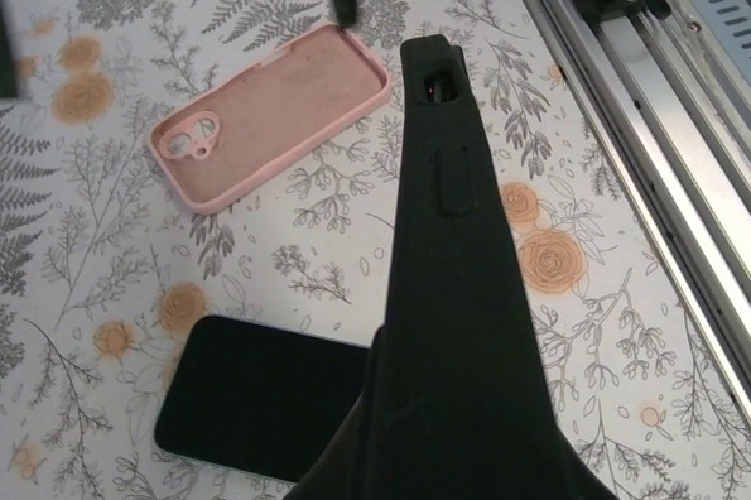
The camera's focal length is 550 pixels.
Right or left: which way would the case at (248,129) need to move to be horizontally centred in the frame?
Right.
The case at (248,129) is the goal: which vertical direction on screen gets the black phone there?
Up.
